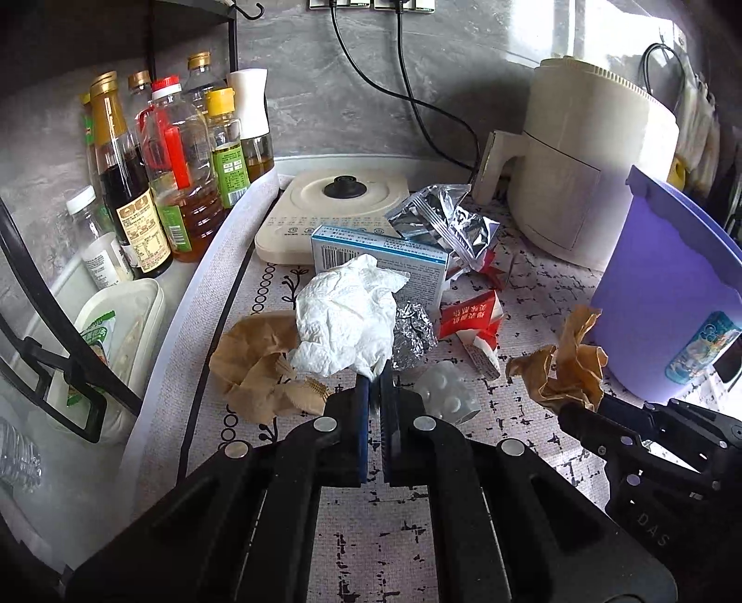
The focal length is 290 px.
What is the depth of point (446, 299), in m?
0.26
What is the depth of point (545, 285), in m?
0.27
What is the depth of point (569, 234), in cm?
27.5
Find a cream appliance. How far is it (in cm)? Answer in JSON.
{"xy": [565, 191], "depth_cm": 25.4}
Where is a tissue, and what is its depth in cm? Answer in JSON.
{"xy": [346, 308], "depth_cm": 11.3}
